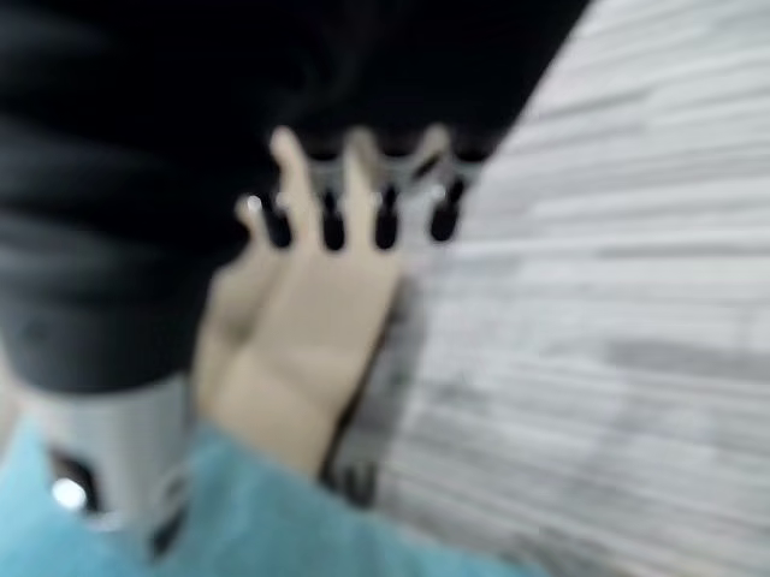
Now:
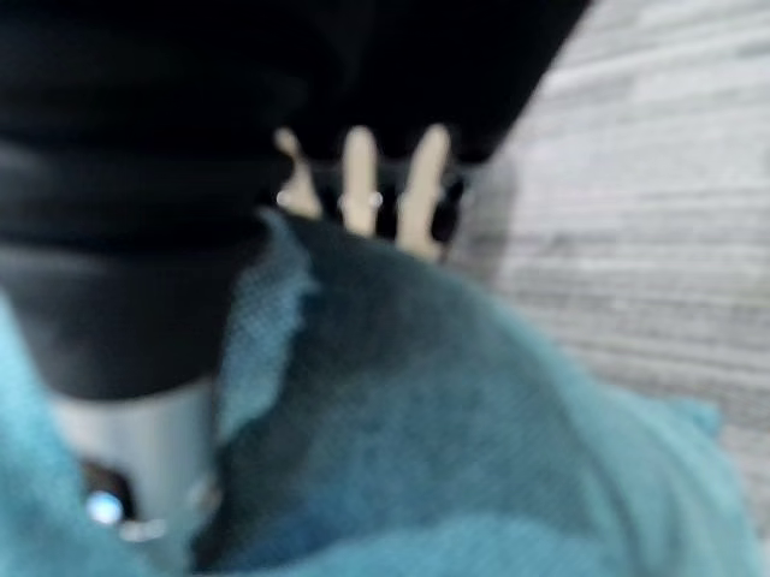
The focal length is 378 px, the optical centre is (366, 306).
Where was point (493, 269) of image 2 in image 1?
[399, 408]
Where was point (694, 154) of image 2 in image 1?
[554, 335]
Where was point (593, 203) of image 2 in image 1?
[479, 363]
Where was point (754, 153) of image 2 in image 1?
[597, 343]
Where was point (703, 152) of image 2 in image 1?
[560, 335]
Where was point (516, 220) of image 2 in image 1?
[422, 365]
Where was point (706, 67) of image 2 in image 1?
[569, 264]
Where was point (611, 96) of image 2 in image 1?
[501, 273]
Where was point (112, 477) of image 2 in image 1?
on the gripper
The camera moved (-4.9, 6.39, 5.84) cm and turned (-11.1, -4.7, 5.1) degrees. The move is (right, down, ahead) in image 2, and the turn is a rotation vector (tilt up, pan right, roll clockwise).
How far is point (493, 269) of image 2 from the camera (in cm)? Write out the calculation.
Match in image 1: (399, 408)
Lens distortion: small
Corrected for the turn = (399, 408) rotated by (11.1, 4.7, -5.1) degrees = (435, 329)
Disparity in y = 329 - 269 = 60 px
Pixels from centre = 329 - 306 = 23 px
Depth = (focal length * move down - pixels from centre * move ahead) / disparity = (378 * 6.39 - 23 * 5.84) / 60 = (2415.42 - 134.32) / 60 = 2281.1 / 60 = 38.0 cm
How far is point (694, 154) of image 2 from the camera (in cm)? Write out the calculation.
Match in image 1: (554, 335)
Lens distortion: small
Corrected for the turn = (554, 335) rotated by (11.1, 4.7, -5.1) degrees = (595, 242)
Disparity in x = 595 - 694 = -99 px
Pixels from centre = 595 - 366 = 229 px
Depth = (focal length * move right - pixels from centre * move ahead) / disparity = (378 * (-4.9) - 229 * 5.84) / (-99) = (-1852.2 - 1337.36) / (-99) = -3189.56 / (-99) = 32.2 cm
